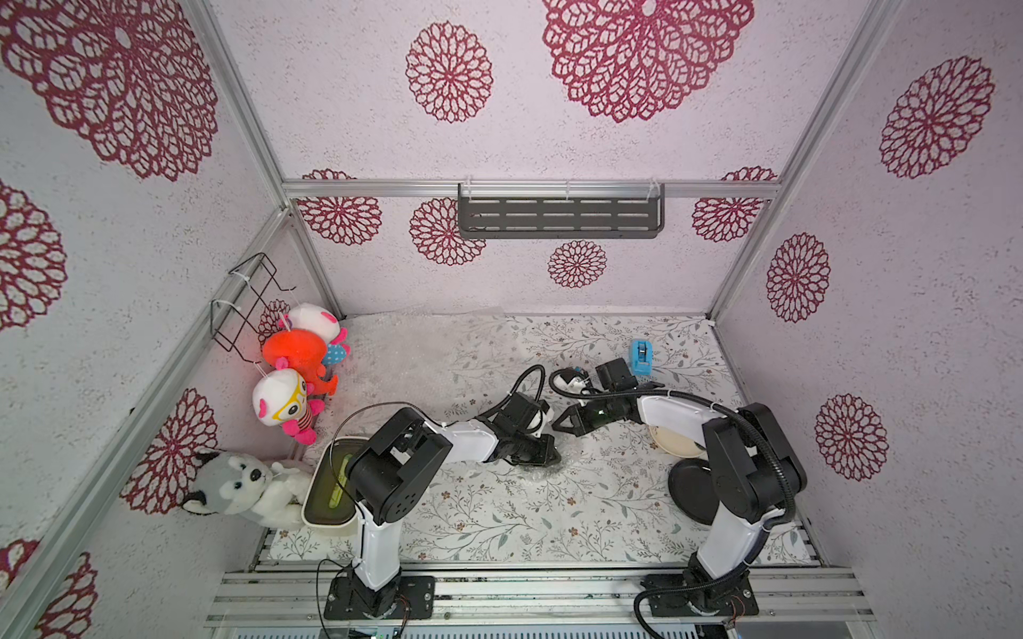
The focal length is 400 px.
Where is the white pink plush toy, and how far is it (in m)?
(316, 319), 0.961 m
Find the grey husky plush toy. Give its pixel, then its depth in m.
(272, 495), 0.772 m
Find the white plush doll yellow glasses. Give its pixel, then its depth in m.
(279, 397), 0.814 m
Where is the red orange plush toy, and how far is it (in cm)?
(301, 351), 91.2 cm
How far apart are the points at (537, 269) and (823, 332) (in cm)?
70.0
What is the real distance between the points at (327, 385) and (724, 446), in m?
0.92
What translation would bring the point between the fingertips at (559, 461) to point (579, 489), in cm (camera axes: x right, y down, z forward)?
4.4, 5.5, -2.5
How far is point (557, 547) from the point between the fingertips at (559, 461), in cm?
18.2
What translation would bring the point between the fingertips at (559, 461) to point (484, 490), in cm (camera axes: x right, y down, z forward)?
-17.3, 5.6, -2.7
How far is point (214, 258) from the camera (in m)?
0.76
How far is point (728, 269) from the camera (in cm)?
115.3
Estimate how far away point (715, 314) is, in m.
1.26
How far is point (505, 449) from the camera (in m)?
0.74
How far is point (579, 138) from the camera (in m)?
0.88
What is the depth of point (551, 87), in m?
0.80
